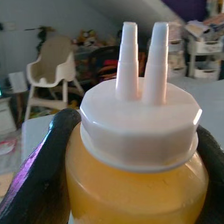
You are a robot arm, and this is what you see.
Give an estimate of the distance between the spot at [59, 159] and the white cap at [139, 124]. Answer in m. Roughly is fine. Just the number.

0.03

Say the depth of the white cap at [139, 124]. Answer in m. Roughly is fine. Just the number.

0.06

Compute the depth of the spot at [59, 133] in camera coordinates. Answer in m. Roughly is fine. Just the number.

0.07

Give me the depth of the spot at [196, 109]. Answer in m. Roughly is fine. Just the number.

0.07

